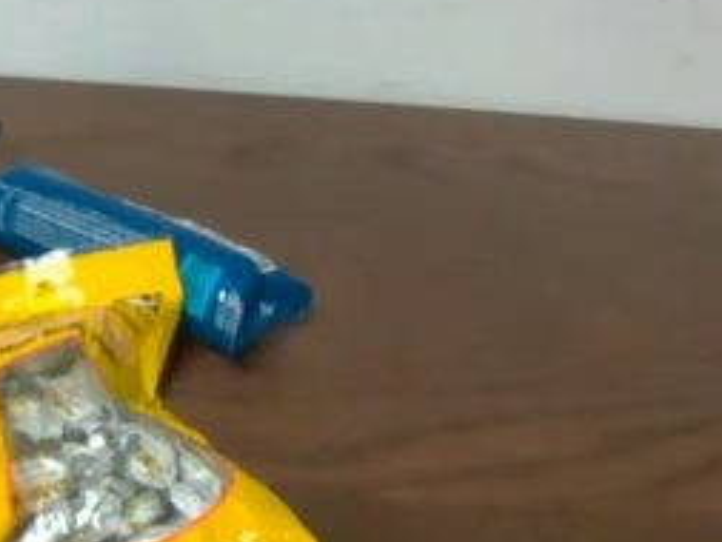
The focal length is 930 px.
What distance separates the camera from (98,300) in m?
0.340

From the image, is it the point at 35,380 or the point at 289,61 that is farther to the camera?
the point at 289,61

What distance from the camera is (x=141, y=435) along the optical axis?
0.291 metres

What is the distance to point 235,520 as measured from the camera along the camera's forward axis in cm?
27.5

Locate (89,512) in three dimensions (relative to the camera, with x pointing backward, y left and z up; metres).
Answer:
(-0.263, 0.079, -0.070)

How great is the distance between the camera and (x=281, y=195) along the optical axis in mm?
501

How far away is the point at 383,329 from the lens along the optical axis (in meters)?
0.413

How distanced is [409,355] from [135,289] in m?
0.121

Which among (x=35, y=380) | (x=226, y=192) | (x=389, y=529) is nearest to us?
(x=35, y=380)

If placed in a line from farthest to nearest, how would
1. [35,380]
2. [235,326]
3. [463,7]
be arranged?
[463,7], [235,326], [35,380]

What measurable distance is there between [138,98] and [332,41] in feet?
0.426

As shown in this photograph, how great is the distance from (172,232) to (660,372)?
0.218 metres

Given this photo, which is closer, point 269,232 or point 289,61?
point 269,232

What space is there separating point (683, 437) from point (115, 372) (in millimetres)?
224

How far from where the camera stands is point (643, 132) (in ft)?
2.066

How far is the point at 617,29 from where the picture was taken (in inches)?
23.93

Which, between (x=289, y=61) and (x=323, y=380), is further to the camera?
(x=289, y=61)

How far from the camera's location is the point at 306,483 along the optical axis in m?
0.329

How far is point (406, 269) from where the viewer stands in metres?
0.456

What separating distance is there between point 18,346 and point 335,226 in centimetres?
21.7

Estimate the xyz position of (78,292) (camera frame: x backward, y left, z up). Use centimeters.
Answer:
(-34.1, 10.7, -0.8)

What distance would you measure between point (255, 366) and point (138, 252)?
0.222 feet

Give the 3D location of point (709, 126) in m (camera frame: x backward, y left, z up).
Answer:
(-0.650, -0.233, 0.097)
